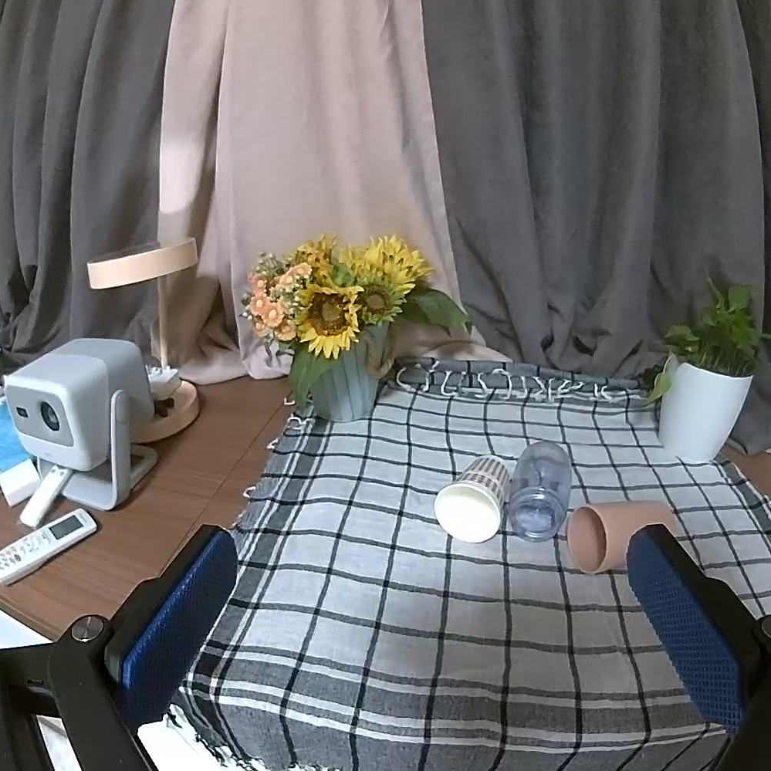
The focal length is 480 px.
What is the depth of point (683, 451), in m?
0.66
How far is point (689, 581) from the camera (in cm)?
8.2
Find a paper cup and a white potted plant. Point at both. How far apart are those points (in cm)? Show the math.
Paper cup: pixel (469, 505), depth ≈ 49.0 cm
White potted plant: pixel (701, 390), depth ≈ 59.5 cm
Gap across the image ≈ 36.2 cm
Depth gap = 59.5 − 49.0 = 10.5 cm
Total distance = √(gap across the image² + depth gap²) = √(36.2² + 10.5²) = 37.7 cm
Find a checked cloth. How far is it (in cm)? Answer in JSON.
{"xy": [370, 644], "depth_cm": 37.5}
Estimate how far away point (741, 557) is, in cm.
45.8
